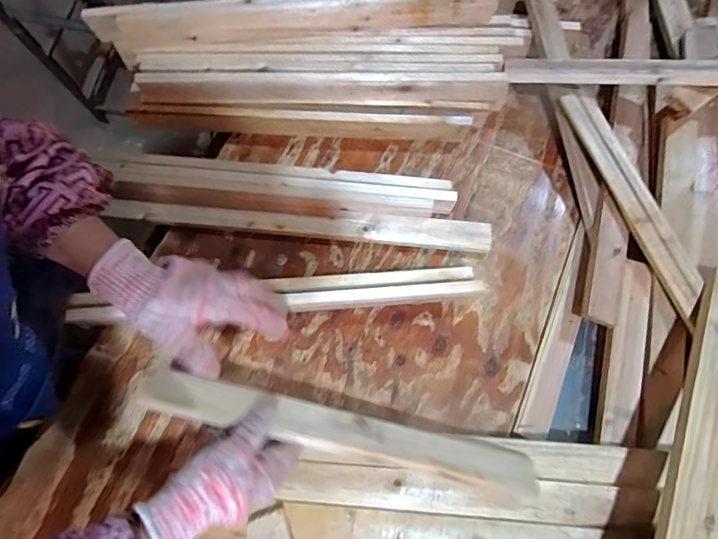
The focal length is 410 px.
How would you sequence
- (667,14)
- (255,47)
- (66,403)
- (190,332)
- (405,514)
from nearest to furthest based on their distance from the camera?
(190,332), (405,514), (66,403), (255,47), (667,14)

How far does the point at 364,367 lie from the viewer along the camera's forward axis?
0.51 meters

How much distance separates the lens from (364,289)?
0.50 metres

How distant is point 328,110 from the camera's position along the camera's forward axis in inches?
22.92

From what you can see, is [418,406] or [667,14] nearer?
[418,406]

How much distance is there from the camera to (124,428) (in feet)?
1.57

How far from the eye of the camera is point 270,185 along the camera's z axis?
1.780 feet

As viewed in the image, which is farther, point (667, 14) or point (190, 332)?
point (667, 14)

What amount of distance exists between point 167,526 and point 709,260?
25.57 inches

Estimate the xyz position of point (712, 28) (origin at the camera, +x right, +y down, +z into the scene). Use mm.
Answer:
(523, -356, 611)

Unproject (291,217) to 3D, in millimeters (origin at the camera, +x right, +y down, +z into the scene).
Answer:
(-89, -69, 548)

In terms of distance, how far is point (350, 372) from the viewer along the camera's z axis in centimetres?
50.6

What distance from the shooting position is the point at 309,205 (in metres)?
0.55

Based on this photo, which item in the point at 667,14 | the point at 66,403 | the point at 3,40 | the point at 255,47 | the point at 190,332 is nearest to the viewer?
the point at 190,332

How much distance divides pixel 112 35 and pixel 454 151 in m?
0.49

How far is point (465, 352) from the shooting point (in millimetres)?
515

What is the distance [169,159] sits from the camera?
55.0 centimetres

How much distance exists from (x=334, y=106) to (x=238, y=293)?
317 mm

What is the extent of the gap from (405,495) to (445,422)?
0.09 m

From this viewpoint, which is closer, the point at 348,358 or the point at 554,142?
the point at 348,358

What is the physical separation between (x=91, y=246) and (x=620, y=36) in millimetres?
788

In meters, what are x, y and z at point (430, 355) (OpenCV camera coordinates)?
(0.089, 0.107, 0.513)

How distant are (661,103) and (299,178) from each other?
50.1cm
